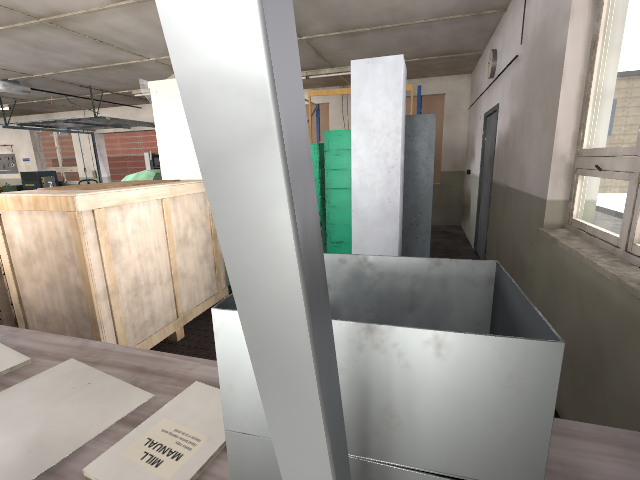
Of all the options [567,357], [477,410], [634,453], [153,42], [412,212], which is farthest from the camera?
[153,42]

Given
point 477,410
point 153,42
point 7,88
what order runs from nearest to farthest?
point 477,410 < point 153,42 < point 7,88

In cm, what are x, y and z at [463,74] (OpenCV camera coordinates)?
(280.2, -323.2, 658.4)

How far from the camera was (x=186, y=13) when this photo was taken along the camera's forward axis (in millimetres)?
134

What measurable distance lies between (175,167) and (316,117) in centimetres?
434.6

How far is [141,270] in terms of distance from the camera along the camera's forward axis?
96.25 inches

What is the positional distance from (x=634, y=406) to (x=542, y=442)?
132.9 centimetres

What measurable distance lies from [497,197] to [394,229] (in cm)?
197.1

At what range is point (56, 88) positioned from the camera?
6799mm

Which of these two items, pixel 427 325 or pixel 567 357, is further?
pixel 567 357

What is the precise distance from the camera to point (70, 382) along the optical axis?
948 millimetres

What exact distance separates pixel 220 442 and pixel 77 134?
1176.9 cm

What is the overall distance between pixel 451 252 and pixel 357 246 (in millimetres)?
3165

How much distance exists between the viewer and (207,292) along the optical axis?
3.215 m

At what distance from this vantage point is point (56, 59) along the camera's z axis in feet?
16.340

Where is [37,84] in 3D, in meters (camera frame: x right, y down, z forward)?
(-5.388, -2.966, 6.431)

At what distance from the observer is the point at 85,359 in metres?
1.066

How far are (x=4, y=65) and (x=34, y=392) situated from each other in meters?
6.689

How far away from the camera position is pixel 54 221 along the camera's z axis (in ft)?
6.774

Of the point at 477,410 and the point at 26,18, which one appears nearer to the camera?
the point at 477,410

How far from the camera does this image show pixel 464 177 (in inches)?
274.96

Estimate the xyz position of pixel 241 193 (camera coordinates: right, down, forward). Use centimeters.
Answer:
(-3.8, -2.2, 16.3)

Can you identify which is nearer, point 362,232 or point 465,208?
point 362,232
